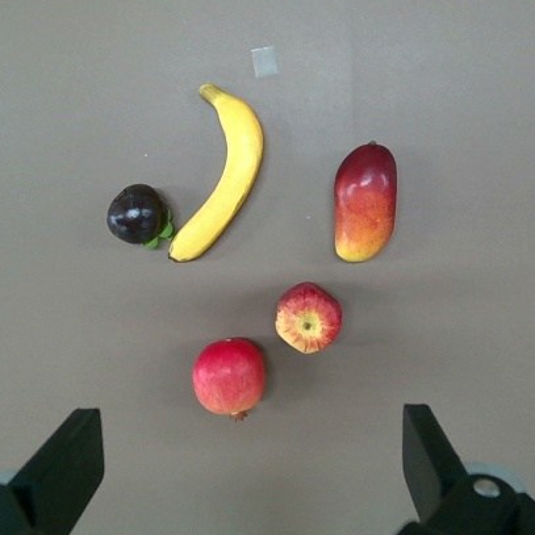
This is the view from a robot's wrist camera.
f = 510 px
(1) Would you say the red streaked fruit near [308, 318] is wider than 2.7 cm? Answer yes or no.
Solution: Yes
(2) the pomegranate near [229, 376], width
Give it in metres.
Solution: ~0.074 m
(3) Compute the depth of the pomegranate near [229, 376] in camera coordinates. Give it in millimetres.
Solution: ~515 mm
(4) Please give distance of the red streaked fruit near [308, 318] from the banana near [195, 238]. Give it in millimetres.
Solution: ~143 mm
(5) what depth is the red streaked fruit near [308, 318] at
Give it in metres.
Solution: ~0.510 m
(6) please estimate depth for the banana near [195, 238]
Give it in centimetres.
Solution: ~53.3 cm
